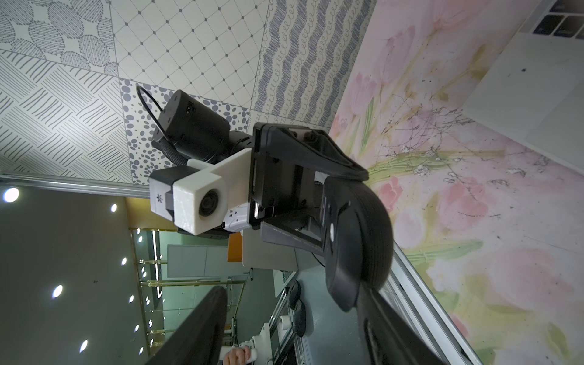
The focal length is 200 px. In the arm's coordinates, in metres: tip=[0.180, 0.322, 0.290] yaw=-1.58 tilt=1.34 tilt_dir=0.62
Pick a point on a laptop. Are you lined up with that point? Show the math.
Laptop: at (526, 100)
Where the gripper would land if lowered straight down: (342, 294)
Offset right in the image ≈ 0.037 m
Offset up in the image ≈ 0.177 m
Image right, in the arm's axes = (cos(yaw), sin(yaw)) = (cos(-1.58), sin(-1.58)) = (-0.009, -1.000)
Image up, in the arm's axes = (-sin(yaw), cos(yaw)) = (1.000, -0.009)
Move = offset right × image right + offset up × image up = 0.037 × (-0.009, -1.000) + 0.177 × (1.000, -0.009) = (0.177, -0.039) m
New position = tip + move = (0.180, 0.322) + (0.177, -0.039) = (0.357, 0.283) m
Distance to move = √(0.177² + (-0.039)²) = 0.181 m
Lined up (within 0.02 m)? 0.181 ≥ 0.02, so no
